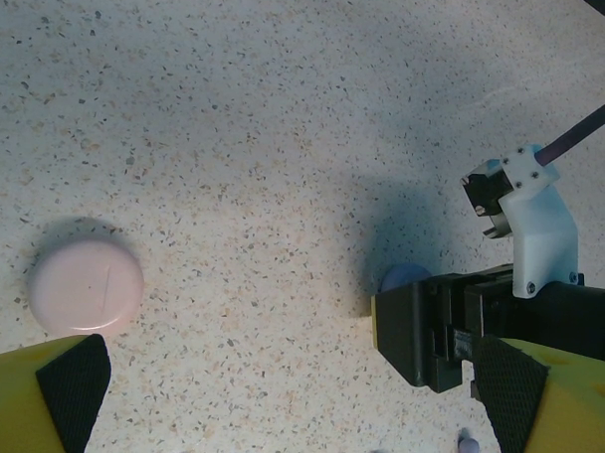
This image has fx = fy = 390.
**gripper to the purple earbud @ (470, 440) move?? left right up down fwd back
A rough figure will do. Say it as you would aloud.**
right fourteen centimetres / down twenty-three centimetres / forward thirteen centimetres

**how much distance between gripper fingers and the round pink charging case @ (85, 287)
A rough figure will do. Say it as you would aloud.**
thirteen centimetres

